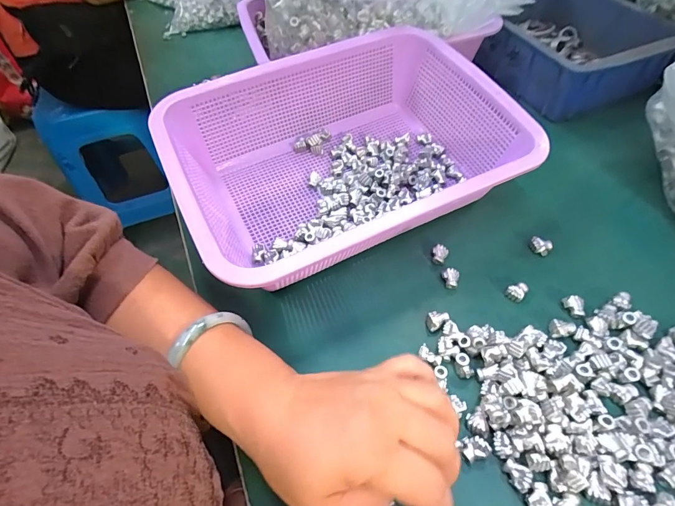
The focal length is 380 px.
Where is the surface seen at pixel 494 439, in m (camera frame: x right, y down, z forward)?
(0.103, 0.122, 0.248)

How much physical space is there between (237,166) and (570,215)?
345 millimetres

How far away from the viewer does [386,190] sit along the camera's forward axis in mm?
381

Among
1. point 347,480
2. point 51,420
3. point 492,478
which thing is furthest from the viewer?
point 492,478

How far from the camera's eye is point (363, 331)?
309 millimetres

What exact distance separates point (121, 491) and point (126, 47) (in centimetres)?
97.2

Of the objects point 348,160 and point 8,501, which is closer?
point 8,501

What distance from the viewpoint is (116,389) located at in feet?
0.54

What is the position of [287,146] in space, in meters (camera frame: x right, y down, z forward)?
(-0.056, -0.120, 0.426)

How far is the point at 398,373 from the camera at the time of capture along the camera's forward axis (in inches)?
8.70

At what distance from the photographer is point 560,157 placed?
43.1cm

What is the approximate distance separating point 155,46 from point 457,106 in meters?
0.51

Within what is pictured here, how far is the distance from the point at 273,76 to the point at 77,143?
92.9 centimetres

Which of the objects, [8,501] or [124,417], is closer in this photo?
[8,501]

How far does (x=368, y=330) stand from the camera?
31.0cm

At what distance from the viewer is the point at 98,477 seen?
0.447 ft

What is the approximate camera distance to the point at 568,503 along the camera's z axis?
0.23 meters

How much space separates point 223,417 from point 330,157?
28.8 centimetres

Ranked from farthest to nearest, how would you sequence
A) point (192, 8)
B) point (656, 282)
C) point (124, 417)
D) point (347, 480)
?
point (192, 8), point (656, 282), point (347, 480), point (124, 417)

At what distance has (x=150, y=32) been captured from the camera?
649mm

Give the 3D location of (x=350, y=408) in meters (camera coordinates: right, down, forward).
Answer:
(0.007, 0.080, 0.193)

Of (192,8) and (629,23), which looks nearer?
(629,23)

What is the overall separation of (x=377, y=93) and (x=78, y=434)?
1.412ft
